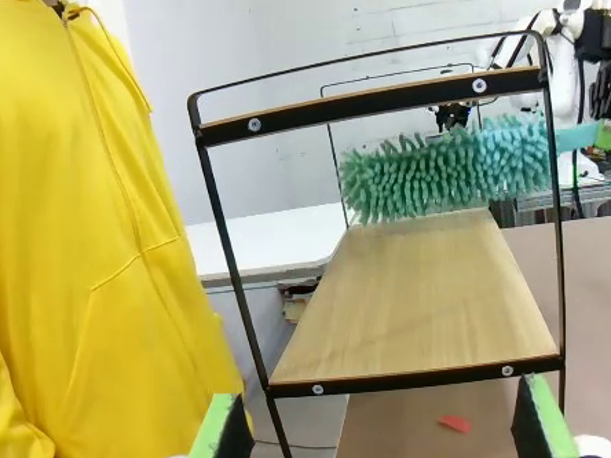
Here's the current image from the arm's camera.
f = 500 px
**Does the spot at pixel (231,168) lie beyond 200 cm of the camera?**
Yes.

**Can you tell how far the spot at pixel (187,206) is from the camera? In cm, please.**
215.3 cm.

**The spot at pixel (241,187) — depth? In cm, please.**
278.3 cm.

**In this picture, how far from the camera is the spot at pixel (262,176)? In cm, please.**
312.8 cm.

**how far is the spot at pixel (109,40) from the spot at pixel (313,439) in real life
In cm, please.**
158.5 cm.

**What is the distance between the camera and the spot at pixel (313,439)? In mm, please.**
1764 mm.

